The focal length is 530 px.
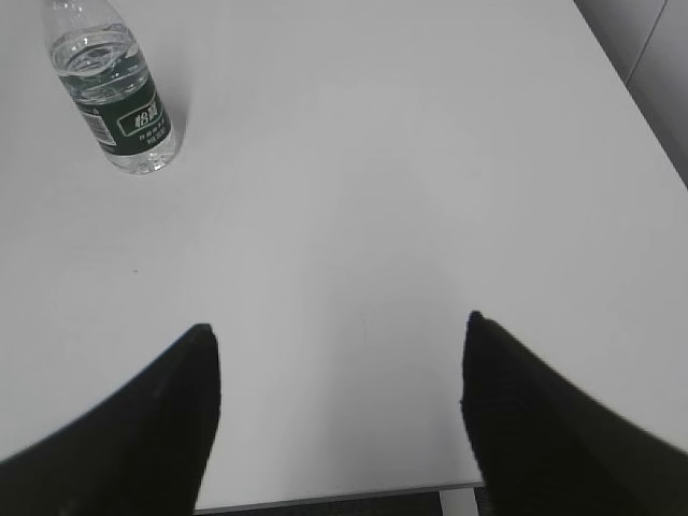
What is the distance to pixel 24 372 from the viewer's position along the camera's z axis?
35.0 centimetres

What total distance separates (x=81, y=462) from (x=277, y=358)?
285 millimetres

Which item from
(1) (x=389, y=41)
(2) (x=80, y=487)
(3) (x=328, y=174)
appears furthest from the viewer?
(1) (x=389, y=41)

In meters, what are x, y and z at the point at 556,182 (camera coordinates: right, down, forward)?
(0.169, -0.045, 0.428)

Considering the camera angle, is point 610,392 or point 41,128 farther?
point 41,128

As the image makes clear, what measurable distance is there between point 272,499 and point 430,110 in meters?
0.345

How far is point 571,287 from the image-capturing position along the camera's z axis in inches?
14.61

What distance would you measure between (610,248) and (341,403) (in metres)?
0.226

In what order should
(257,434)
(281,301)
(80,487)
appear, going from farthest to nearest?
(281,301) > (257,434) > (80,487)

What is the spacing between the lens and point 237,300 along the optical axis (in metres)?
0.376

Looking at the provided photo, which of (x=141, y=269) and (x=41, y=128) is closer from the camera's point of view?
(x=141, y=269)

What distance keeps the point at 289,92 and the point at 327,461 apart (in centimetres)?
33.7

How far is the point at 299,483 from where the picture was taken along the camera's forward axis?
11.98 inches

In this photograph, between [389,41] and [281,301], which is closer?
[281,301]

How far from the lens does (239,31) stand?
569 mm

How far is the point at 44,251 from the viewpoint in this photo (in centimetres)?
40.8

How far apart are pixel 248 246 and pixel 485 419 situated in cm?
31.6

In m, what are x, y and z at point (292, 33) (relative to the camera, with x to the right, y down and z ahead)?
(-0.057, -0.218, 0.564)

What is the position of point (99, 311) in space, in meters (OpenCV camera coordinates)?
(-0.175, 0.051, 0.376)

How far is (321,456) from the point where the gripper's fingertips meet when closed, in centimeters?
21.7

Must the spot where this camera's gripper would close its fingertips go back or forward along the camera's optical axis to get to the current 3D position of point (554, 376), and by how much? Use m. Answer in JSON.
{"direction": "back", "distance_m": 0.029}

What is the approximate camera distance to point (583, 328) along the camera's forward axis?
0.353 m

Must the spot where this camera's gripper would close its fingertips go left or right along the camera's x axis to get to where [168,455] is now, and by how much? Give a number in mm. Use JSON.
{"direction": "left", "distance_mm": 28}

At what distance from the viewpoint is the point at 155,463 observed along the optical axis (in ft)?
0.267

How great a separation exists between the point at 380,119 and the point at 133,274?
247mm

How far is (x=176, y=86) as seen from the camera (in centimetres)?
51.9

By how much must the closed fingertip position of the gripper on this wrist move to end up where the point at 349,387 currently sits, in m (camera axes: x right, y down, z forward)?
(0.003, 0.069, 0.214)
